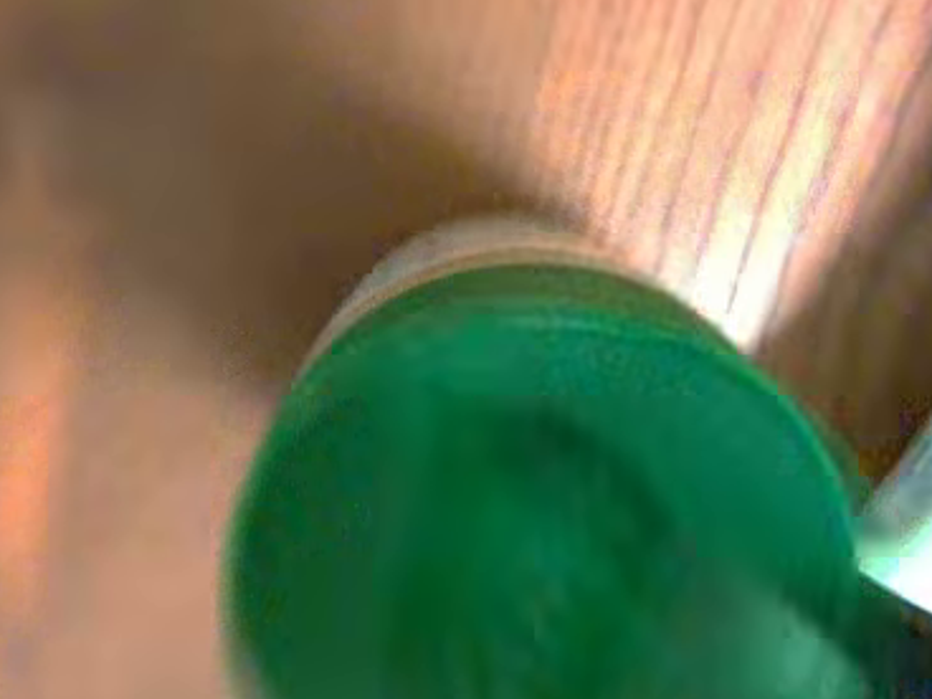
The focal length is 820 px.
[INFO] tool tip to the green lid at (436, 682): 0.011 m.
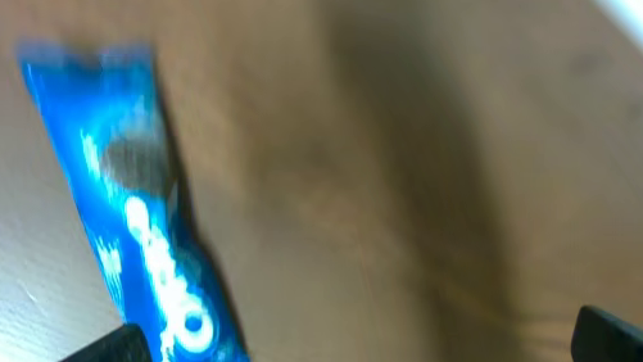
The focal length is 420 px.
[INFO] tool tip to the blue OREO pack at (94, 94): 0.195 m.
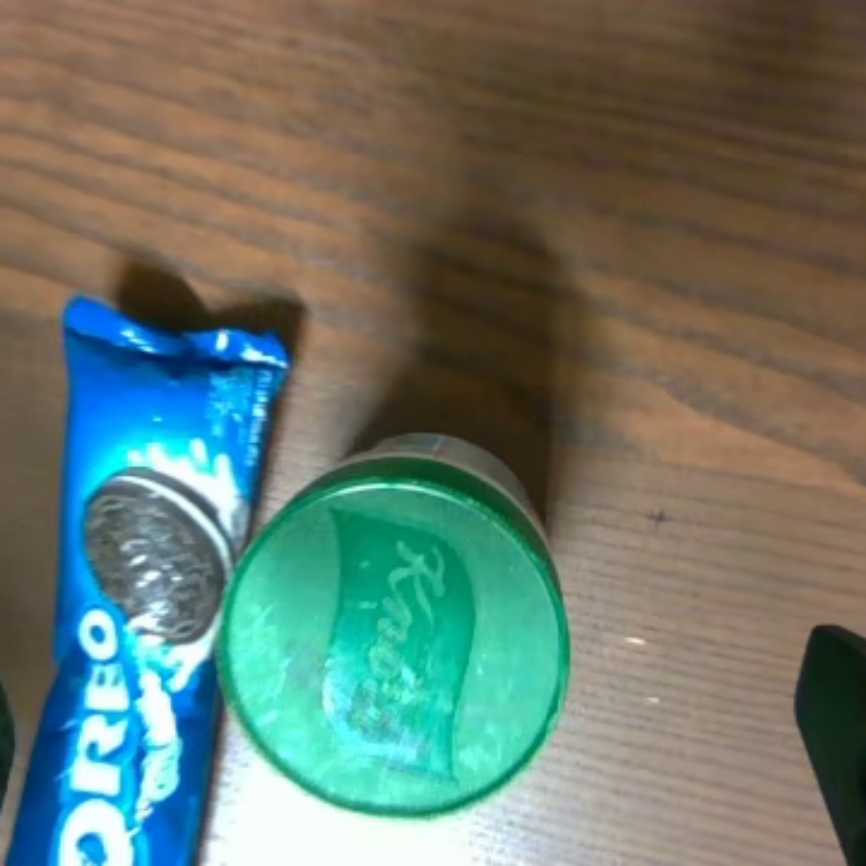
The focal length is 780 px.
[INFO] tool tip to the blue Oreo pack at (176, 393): 0.130 m.
